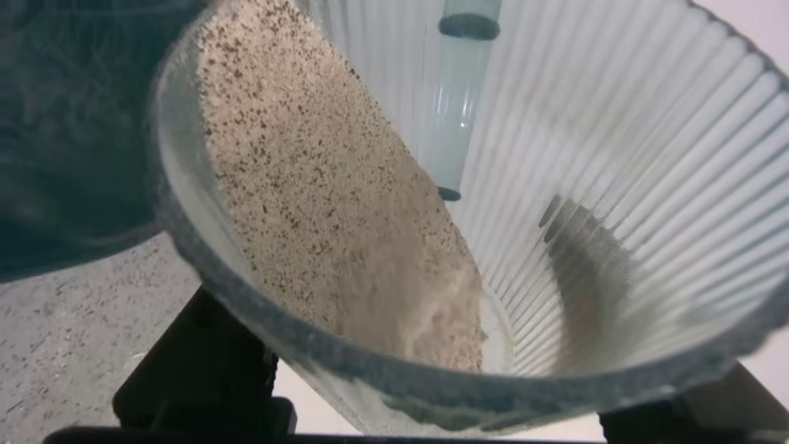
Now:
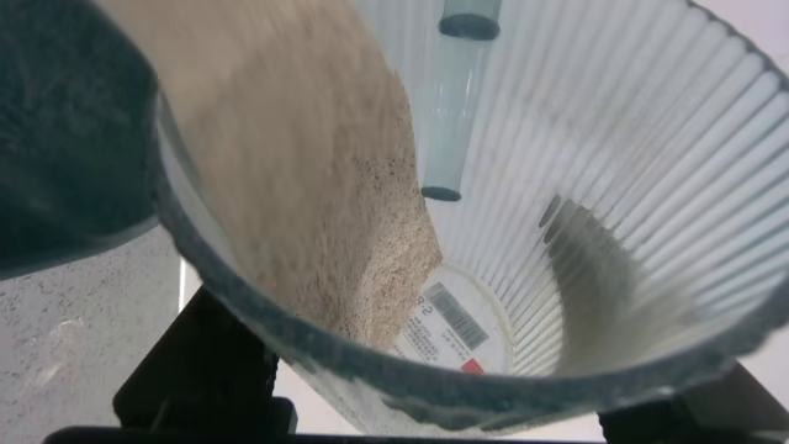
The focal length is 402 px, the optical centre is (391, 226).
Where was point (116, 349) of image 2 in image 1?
hidden
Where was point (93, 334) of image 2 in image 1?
hidden
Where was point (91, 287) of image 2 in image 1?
[156, 318]
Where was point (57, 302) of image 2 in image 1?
[124, 335]
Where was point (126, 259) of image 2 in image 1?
[185, 287]
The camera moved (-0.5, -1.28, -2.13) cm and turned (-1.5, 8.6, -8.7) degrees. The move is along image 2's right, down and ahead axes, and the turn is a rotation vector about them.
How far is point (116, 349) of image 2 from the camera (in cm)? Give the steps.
Same point in image 1: hidden, so can't triangulate
Estimated depth ≈ 34.3 cm
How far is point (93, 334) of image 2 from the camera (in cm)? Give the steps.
Same point in image 1: hidden, so can't triangulate
Estimated depth ≈ 29.5 cm
